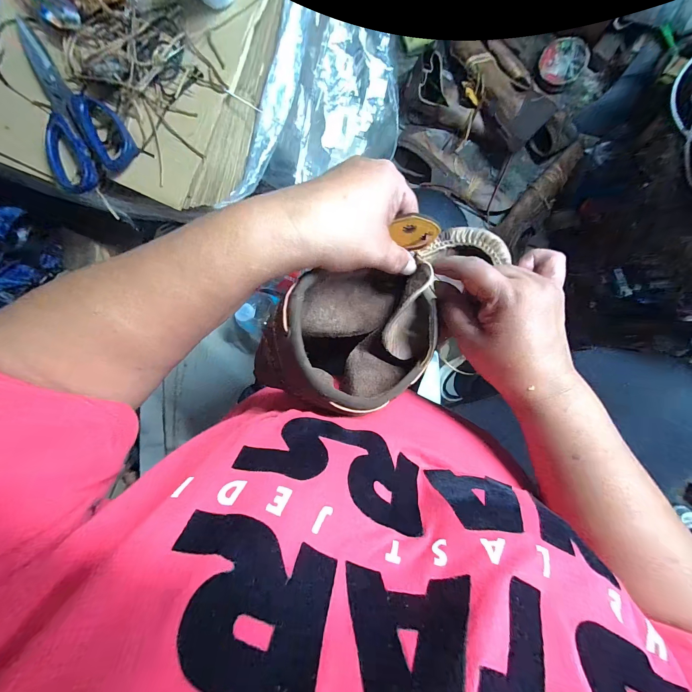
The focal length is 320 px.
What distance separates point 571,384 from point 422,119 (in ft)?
2.263

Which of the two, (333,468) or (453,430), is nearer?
(333,468)

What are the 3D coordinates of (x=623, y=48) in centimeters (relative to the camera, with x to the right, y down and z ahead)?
(54.3, -58.2, 62.5)

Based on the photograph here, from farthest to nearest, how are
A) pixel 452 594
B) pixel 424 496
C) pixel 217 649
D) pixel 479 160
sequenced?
pixel 479 160, pixel 424 496, pixel 452 594, pixel 217 649

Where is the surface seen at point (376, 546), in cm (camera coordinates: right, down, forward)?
(1.5, 9.9, 15.7)

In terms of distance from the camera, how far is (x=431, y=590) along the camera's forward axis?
142mm

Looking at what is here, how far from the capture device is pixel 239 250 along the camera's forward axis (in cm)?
17.7

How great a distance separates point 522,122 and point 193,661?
2.723ft

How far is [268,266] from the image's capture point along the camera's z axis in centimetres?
18.5

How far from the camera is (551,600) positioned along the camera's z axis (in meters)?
0.143

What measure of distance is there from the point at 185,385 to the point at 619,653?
0.595 meters

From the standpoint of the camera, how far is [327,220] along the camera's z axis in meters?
0.185

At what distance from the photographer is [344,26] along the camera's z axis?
1.186 ft

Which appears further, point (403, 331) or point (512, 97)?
point (512, 97)

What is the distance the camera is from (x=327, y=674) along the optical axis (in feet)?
0.376

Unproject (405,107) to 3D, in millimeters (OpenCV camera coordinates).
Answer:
(128, -513, 689)

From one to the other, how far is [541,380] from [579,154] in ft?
2.293

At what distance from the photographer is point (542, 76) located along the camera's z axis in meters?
0.662

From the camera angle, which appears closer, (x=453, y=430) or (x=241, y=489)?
(x=241, y=489)

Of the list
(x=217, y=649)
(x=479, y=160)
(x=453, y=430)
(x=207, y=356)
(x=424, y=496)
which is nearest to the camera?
(x=217, y=649)

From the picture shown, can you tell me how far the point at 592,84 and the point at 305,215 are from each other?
0.856m

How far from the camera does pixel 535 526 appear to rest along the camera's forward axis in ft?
0.551

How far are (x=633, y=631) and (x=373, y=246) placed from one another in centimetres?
23.7
